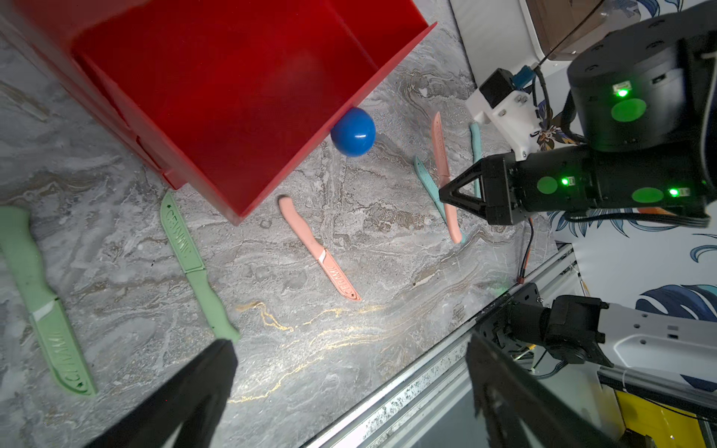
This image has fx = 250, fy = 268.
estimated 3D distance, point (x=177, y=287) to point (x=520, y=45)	65 centimeters
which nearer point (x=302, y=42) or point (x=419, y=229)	Point (x=302, y=42)
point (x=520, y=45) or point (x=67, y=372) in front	Point (x=67, y=372)
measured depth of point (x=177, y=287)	27 centimeters
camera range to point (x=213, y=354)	8 centimeters
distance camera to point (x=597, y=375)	59 centimeters
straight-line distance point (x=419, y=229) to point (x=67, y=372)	43 centimeters
